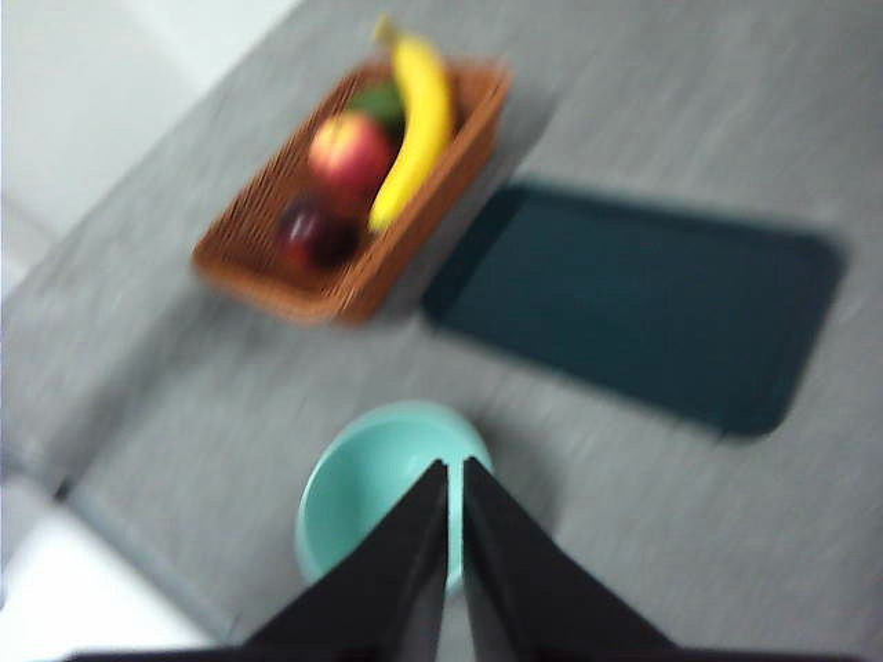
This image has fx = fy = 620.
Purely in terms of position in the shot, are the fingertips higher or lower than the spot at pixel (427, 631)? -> The fingertips are higher in the shot.
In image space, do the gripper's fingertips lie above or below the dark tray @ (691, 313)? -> In the camera image, the gripper's fingertips are below the dark tray @ (691, 313).
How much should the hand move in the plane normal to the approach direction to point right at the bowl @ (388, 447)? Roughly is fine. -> Move 4 centimetres left and 15 centimetres down.
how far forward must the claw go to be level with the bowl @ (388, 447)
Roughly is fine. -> Approx. 24 centimetres.
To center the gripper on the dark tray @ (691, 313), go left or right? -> The dark tray @ (691, 313)? right.
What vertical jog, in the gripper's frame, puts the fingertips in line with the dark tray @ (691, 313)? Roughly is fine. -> It's 7 centimetres down in the gripper's frame.
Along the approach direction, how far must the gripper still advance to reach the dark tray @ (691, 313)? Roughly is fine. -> 28 centimetres more.
